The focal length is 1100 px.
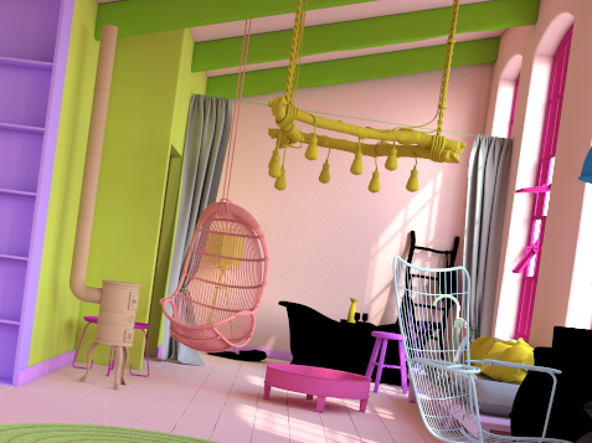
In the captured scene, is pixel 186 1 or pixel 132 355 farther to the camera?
pixel 132 355

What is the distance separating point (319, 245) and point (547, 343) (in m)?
4.79

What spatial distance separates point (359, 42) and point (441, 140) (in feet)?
9.29

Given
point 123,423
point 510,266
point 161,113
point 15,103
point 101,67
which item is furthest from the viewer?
point 510,266

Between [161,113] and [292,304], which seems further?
[292,304]

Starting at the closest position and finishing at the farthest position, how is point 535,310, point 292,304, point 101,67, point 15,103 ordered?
point 15,103 → point 101,67 → point 535,310 → point 292,304

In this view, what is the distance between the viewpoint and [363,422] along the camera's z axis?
851 centimetres

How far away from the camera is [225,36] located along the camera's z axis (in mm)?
11099

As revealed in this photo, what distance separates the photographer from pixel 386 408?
31.7 feet

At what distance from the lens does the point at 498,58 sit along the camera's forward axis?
43.2ft

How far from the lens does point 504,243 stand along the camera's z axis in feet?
36.7

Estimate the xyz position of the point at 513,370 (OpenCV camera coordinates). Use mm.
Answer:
(1586, 1095, 8150)

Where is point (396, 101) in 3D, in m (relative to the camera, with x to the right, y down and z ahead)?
(1.19, -1.43, 13.39)

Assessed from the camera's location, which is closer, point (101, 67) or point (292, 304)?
point (101, 67)

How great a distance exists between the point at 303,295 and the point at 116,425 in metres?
6.66

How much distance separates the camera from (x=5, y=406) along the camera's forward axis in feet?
22.4

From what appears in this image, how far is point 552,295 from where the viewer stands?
8.95 m

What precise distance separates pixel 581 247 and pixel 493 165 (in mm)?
3080

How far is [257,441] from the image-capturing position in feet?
22.6

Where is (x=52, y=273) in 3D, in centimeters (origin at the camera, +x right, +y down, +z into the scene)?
(-193, 41, 860)

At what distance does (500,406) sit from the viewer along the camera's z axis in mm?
7362

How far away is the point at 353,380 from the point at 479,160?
3122 mm

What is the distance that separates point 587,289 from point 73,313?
4.38 m
